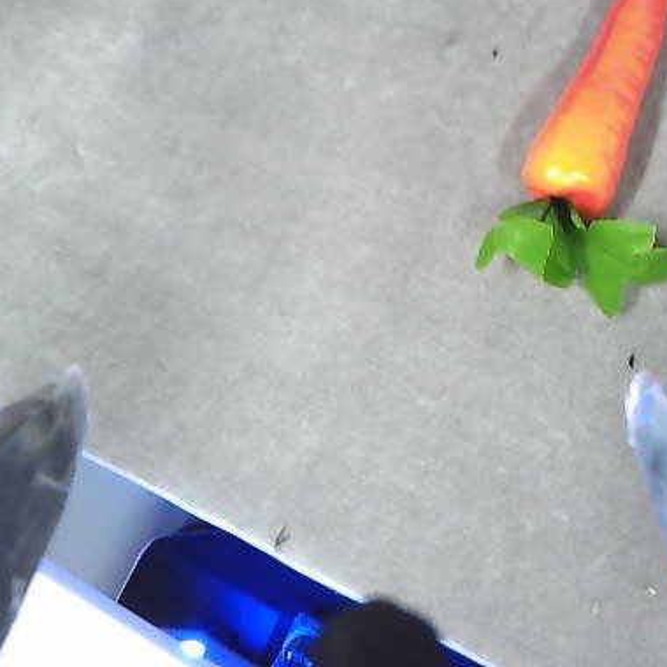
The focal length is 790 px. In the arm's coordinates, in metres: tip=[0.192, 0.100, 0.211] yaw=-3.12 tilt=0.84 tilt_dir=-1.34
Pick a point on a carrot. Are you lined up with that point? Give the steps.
Carrot: at (599, 116)
Going straight down, the gripper lands at: (475, 524)
Error right in the image ≈ 0.063 m
Error up in the image ≈ 0.157 m
Image right, in the arm's axes = (cos(yaw), sin(yaw)) = (cos(-3.12), sin(-3.12)) = (-1.000, -0.022)
Image up, in the arm's axes = (-sin(yaw), cos(yaw)) = (0.022, -1.000)
Move = error right × image right + error up × image up = 0.063 × (-1.000, -0.022) + 0.157 × (0.022, -1.000) = (-0.060, -0.158) m
Target = tip + move = (0.192, 0.100) + (-0.060, -0.158) = (0.132, -0.058) m
Length of the move = √((-0.060)² + (-0.158)²) = 0.169 m
Lined up (within 0.02 m)? 0.169 ≥ 0.02, so no
